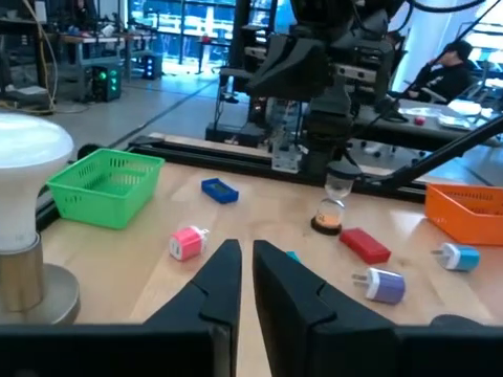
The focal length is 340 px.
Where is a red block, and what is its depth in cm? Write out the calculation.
Position in the image: (368, 247)
Opposite edges: (345, 231), (384, 261)
Size in pixels = √((384 − 345)² + (261 − 231)²) = 49 px
True size ≈ 6.2 cm
Distance from the camera = focal length × true size ÷ size in pixels = 340 × 6.2 ÷ 49 = 43.0 cm
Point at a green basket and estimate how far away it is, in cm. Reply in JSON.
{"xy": [100, 200], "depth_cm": 42.3}
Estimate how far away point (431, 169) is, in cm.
60.3
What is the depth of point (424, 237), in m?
0.51
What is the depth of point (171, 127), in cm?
343.2
